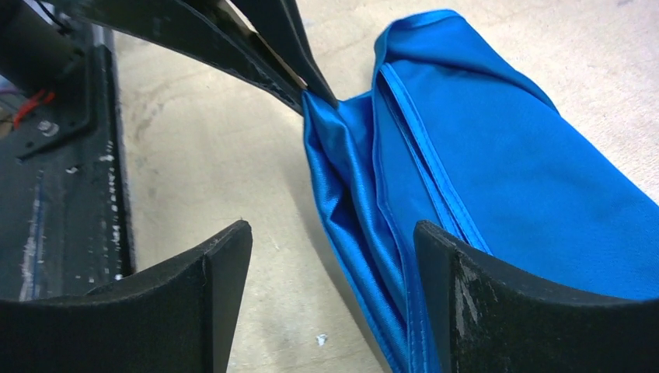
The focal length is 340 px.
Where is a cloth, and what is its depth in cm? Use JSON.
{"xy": [451, 149], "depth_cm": 19.4}
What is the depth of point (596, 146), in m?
0.183
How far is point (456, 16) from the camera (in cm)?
23.1
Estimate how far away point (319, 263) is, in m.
0.189
